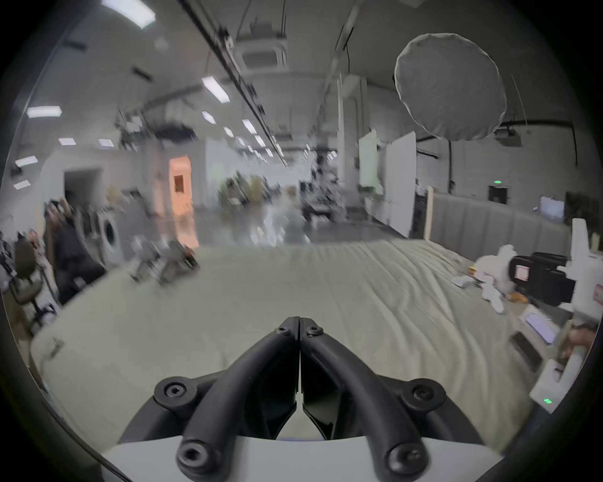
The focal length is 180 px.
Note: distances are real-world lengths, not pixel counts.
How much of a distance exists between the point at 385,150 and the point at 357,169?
2.173 m

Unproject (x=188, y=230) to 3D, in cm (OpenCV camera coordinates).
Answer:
(-273.1, -26.5, 375.4)

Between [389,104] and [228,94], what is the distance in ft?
19.469

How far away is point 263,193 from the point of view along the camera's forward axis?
6877 millimetres

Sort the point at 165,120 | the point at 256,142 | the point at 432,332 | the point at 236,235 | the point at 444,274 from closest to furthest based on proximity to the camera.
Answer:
the point at 432,332 < the point at 444,274 < the point at 236,235 < the point at 165,120 < the point at 256,142

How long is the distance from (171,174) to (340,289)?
25.967ft

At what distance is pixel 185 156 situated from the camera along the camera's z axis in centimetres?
560.0

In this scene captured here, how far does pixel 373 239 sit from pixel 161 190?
304.67 inches

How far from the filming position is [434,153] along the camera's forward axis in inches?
240.98

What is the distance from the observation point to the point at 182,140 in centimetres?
536.2

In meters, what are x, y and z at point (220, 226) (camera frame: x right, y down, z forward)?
(-1.935, -0.352, 3.978)

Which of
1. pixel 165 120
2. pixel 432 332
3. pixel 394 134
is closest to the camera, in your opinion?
pixel 432 332

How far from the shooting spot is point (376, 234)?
316.6 cm

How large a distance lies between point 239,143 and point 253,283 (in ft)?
24.701

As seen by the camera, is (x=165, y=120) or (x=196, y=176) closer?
(x=165, y=120)

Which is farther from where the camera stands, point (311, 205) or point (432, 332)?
point (311, 205)

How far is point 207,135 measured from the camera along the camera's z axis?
19.163 ft

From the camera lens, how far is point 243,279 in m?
0.653

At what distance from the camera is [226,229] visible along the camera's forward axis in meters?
3.733

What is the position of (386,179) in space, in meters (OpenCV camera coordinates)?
(1.803, -1.314, 3.369)

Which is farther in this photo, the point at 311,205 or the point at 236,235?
the point at 311,205

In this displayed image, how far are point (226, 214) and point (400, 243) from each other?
5362mm

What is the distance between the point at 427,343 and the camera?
315 mm
